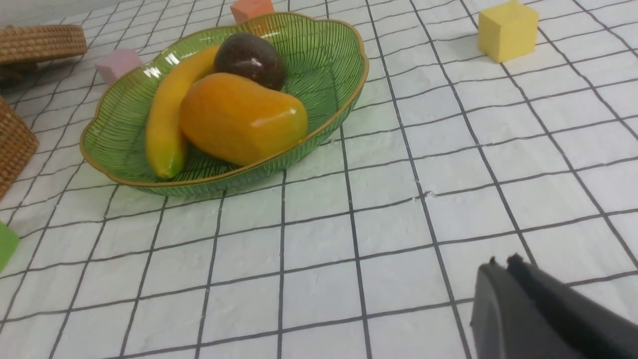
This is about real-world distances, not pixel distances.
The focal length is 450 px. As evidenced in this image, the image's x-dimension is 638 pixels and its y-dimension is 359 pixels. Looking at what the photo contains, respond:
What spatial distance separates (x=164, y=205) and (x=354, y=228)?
0.152 meters

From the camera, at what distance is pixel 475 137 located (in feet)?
1.061

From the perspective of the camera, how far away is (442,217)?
0.279 metres

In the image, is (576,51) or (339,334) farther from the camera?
(576,51)

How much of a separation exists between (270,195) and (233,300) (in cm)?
8.6

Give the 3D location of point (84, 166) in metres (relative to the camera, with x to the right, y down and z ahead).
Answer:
(-0.216, -0.019, 0.403)

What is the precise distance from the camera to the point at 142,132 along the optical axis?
0.405 meters

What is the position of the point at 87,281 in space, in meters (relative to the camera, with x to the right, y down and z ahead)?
(-0.163, 0.063, 0.307)

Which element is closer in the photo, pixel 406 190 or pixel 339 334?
pixel 339 334

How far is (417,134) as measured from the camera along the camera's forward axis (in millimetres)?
341

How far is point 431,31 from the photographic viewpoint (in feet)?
1.468

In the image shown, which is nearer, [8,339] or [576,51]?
[8,339]

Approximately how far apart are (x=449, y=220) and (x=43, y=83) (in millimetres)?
542

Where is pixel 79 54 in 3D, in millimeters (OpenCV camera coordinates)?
(-301, -161, 548)

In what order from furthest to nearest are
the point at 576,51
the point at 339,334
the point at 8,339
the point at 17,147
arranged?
the point at 17,147 > the point at 576,51 > the point at 8,339 > the point at 339,334

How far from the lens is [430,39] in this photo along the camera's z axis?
43.7 cm

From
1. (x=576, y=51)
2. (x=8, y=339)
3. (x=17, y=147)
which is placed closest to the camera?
(x=8, y=339)

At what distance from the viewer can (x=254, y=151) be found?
309 millimetres

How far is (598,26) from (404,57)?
0.539ft

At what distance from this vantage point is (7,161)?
1.355ft

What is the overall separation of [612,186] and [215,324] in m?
0.245

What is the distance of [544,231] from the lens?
0.256 meters

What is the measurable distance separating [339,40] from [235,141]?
164 mm
